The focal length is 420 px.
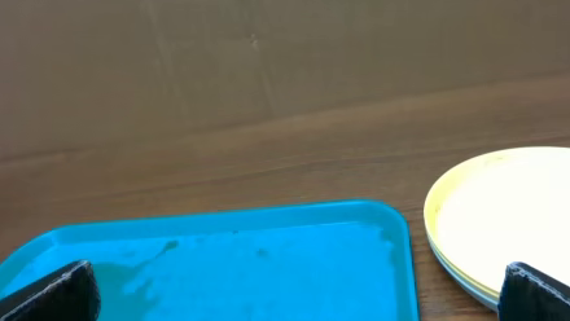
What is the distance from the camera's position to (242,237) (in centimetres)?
41.0

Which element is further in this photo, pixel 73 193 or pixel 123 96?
pixel 123 96

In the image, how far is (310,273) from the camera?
0.348 metres

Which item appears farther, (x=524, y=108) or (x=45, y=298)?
(x=524, y=108)

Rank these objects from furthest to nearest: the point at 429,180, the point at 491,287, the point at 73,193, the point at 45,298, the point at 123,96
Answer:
1. the point at 123,96
2. the point at 73,193
3. the point at 429,180
4. the point at 491,287
5. the point at 45,298

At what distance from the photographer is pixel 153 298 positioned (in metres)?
0.369

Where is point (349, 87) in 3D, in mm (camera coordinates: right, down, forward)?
(93, -106, 601)

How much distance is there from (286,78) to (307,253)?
1.028ft

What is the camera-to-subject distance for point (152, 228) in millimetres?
450

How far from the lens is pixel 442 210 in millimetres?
349

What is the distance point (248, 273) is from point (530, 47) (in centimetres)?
46.0

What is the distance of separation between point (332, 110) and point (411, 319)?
385mm

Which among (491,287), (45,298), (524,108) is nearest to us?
(45,298)

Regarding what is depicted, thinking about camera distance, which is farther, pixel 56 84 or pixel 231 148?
pixel 56 84

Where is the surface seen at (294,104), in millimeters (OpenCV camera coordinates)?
(15, -85, 629)

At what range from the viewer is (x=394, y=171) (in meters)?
0.445

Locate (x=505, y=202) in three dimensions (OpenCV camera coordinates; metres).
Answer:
(0.186, 0.035, 0.351)

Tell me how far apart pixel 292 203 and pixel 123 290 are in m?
0.177

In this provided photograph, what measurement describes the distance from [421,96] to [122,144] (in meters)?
0.486

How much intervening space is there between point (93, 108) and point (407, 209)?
1.772 ft

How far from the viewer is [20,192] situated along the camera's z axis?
2.121 ft

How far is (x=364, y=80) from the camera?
0.592m

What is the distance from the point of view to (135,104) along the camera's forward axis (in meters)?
0.676
